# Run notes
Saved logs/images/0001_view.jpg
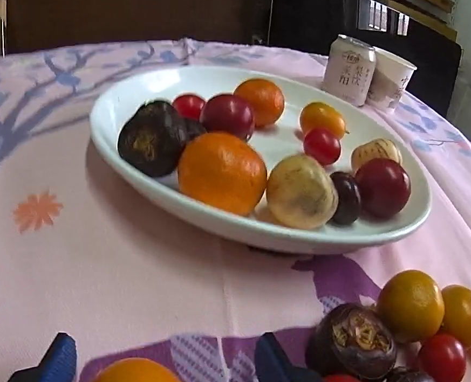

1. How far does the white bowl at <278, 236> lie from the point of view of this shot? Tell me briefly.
Roughly 14.1 centimetres from the viewpoint.
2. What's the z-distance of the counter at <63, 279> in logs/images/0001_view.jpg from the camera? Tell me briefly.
Roughly 14.0 centimetres from the viewpoint.
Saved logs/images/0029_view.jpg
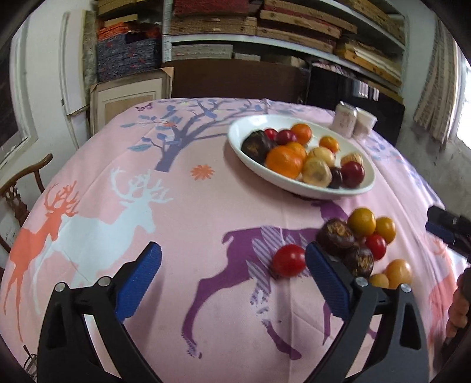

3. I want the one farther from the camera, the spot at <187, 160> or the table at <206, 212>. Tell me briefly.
The spot at <187, 160> is farther.
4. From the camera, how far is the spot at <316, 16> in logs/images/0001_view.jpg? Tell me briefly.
The spot at <316, 16> in logs/images/0001_view.jpg sits about 251.5 centimetres away.
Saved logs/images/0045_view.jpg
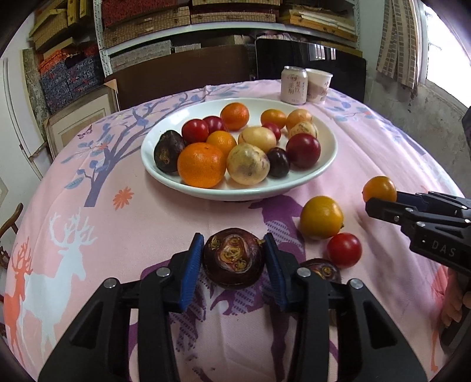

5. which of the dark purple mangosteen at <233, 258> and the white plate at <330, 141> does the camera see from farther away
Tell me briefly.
The white plate sits farther back.
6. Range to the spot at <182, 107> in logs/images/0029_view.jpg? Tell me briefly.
44.7 centimetres from the camera.
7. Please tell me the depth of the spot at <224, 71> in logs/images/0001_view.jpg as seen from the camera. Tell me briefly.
Somewhere near 33.6 centimetres.
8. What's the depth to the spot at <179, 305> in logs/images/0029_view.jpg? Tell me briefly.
It's about 12.0 centimetres away.
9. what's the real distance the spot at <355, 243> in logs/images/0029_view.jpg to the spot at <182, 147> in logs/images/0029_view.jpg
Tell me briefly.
Just about 29.5 centimetres.
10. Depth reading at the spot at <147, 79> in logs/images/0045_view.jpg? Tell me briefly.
It's roughly 83.0 centimetres from the lens.
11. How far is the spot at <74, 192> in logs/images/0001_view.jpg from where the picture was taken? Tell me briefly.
Roughly 18.9 centimetres from the viewpoint.
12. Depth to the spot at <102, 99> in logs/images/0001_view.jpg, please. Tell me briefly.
22.4 centimetres.
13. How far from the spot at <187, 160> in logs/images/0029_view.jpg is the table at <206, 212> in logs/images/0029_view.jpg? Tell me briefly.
Roughly 10.8 centimetres in a straight line.
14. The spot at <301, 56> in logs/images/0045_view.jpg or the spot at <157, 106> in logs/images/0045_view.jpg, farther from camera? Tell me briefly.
The spot at <301, 56> in logs/images/0045_view.jpg is farther.
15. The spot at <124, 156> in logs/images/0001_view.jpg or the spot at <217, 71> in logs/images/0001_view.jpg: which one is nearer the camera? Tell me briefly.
It looks like the spot at <124, 156> in logs/images/0001_view.jpg is nearer.
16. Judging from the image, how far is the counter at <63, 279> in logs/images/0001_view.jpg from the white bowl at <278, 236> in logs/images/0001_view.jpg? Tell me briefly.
About 10.4 centimetres, straight-line.
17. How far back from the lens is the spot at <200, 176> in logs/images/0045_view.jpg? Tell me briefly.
15.9 centimetres, roughly.
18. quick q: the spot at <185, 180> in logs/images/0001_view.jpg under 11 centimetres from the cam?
No
